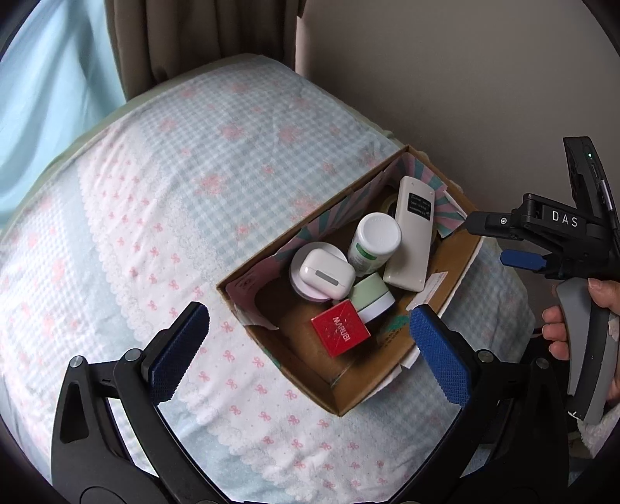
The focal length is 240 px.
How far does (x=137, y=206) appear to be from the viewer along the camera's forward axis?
31.8cm

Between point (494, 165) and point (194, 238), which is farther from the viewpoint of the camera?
point (494, 165)

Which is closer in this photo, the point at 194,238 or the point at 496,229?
the point at 496,229

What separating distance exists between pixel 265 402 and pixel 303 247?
0.689 ft

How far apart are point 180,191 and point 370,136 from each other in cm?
36.1

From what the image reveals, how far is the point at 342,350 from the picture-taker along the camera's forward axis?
0.199 meters

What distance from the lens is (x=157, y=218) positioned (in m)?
0.318

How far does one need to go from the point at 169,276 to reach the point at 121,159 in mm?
285

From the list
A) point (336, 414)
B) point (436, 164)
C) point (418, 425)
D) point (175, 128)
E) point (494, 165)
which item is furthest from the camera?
point (436, 164)

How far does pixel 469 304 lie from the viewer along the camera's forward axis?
0.331 metres

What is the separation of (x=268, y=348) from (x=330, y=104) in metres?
0.475

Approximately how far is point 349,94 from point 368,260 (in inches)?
24.75

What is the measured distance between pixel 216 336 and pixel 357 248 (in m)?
0.210

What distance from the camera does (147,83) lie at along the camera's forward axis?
0.435 metres

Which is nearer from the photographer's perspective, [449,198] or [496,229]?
[496,229]

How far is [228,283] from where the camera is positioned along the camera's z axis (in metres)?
0.222

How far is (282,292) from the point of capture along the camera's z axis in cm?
30.7

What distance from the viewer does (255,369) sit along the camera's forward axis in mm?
278

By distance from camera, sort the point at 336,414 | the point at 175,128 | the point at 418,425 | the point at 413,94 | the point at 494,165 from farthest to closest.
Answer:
the point at 413,94
the point at 494,165
the point at 175,128
the point at 418,425
the point at 336,414

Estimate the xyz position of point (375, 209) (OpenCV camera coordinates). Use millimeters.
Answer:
(103, -66, 358)

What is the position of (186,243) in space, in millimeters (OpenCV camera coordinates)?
(-178, -10, 314)

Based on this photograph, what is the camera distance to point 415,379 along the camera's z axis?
0.284 metres

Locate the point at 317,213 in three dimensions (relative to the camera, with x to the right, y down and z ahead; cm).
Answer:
(0.8, -4.1, 25.3)
